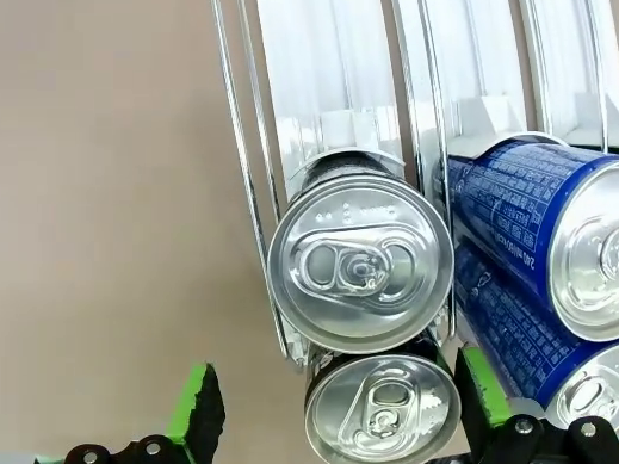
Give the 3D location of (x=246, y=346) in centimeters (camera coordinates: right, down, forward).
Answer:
(-4.0, 7.2, 26.6)

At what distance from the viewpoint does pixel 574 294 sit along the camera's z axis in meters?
0.098

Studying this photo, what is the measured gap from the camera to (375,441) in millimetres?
133

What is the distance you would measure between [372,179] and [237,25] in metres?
0.154

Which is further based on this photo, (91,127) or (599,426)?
(91,127)

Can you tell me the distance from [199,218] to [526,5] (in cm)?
22.8

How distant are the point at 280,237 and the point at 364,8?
0.505 feet

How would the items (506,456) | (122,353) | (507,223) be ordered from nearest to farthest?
(506,456)
(507,223)
(122,353)

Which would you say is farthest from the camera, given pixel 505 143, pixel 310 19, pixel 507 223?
pixel 310 19

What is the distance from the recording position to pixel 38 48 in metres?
0.221

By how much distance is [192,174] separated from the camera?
0.786 feet

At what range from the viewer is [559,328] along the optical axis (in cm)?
12.3

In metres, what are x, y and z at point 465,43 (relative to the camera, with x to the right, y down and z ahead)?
(0.085, -0.102, 0.209)

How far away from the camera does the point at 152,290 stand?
0.259m

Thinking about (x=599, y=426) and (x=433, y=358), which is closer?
(x=599, y=426)

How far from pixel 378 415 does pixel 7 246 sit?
274mm

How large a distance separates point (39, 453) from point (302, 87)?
1.260 feet

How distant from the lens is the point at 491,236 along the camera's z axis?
142mm

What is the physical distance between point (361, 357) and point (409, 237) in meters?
0.039

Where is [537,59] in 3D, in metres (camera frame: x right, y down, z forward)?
(0.129, -0.099, 0.208)

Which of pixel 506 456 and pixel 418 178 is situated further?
pixel 418 178

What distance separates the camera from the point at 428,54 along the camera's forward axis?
212 millimetres

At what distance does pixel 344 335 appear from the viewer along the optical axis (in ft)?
0.400
